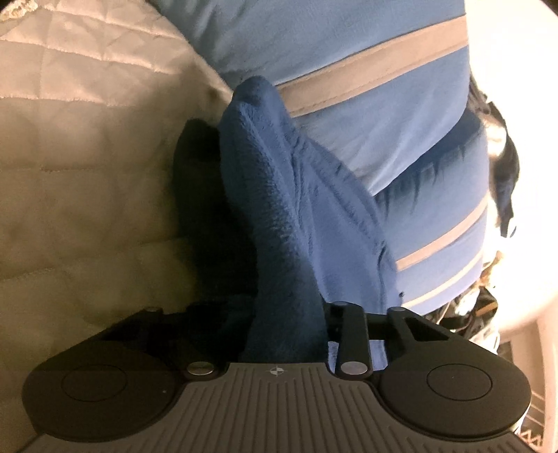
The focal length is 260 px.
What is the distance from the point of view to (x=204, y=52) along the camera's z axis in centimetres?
18.4

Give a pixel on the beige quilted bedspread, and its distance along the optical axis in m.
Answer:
(77,139), 0.091 m

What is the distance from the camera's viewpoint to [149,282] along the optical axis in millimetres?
113

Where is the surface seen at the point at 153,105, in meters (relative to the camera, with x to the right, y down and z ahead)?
(-0.080, -0.082, 0.138)

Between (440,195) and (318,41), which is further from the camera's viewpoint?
(440,195)

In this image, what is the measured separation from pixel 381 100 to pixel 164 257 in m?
0.253

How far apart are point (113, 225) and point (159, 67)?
0.123 m

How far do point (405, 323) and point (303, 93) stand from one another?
0.218 meters

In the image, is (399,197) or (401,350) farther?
(399,197)

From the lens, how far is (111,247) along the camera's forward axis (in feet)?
0.335

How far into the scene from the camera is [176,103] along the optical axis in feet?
0.512

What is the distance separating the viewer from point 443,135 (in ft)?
0.973

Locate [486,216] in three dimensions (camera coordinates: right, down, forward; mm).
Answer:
(491, -37, 457)

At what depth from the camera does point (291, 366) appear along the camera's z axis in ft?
0.204

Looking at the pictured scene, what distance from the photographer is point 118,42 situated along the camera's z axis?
111mm

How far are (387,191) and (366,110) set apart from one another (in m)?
0.159

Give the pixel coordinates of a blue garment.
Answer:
(349, 52)

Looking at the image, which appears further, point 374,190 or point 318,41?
point 374,190

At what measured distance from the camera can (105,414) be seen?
3.6cm
